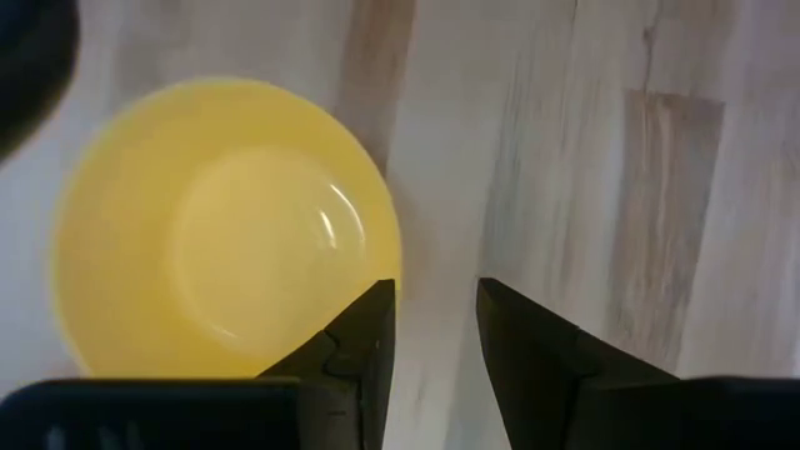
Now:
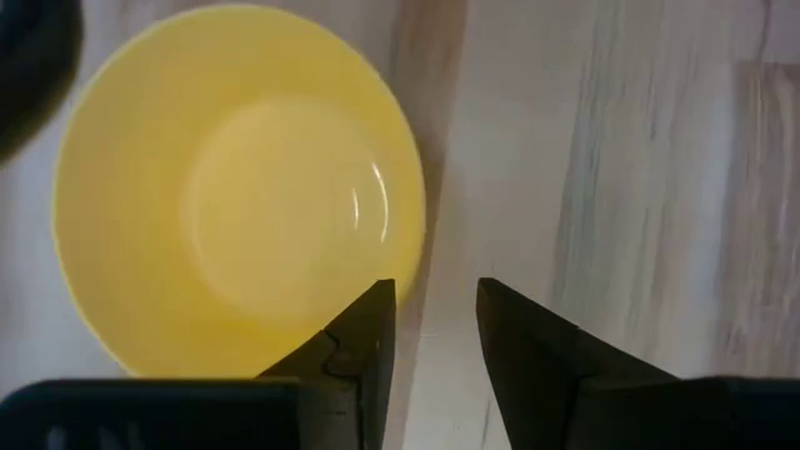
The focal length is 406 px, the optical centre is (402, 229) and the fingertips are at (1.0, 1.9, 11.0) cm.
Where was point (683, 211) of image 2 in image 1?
[585, 209]
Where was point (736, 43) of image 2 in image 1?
[627, 75]
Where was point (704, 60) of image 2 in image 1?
[603, 86]
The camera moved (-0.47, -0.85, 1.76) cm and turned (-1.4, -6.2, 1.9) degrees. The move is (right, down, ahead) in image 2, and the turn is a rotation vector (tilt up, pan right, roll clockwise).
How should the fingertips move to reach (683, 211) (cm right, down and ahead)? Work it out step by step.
Match in image 1: (585, 209)
Lens distortion: small
Without the rotation = (585, 209) rotated by (1.4, 6.2, -1.9) degrees = (640, 190)
Shift in x = 640 - 683 = -43 px
Pixels from centre = 640 - 402 = 238 px
Depth = (focal length × move right - pixels from centre × move ahead) / shift = (406 × (-0.47) - 238 × 1.76) / (-43) = (-190.82 - 418.88) / (-43) = -609.7 / (-43) = 14.2 cm
Right of the camera = (x - centre x) × depth / focal length = (683 - 402) × 14.2 / 406 = 9.8 cm
Down from the camera = (y - centre y) × depth / focal length = (211 - 229) × 14.2 / 406 = -0.6 cm
Offset = (right, down, depth) - fingertips = (9.8, -0.6, 14.2) - (1.0, 1.9, 11.0) = (8.8, -2.5, 3.2) cm
If I closed now, would that point be between the fingertips? no
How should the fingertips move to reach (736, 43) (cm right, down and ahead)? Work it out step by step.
Match in image 1: (627, 75)
Lens distortion: small
Without the rotation = (627, 75) rotated by (1.4, 6.2, -1.9) degrees = (685, 43)
Shift in x = 685 - 736 = -51 px
Pixels from centre = 685 - 402 = 283 px
Depth = (focal length × move right - pixels from centre × move ahead) / shift = (406 × (-0.47) - 283 × 1.76) / (-51) = (-190.82 - 498.08) / (-51) = -688.9 / (-51) = 13.5 cm
Right of the camera ≈ 11.3 cm
Down from the camera ≈ -6.3 cm
Offset = (right, down, depth) - fingertips = (11.3, -6.3, 13.5) - (1.0, 1.9, 11.0) = (10.3, -8.2, 2.5) cm
If I closed now, would that point be between the fingertips? no
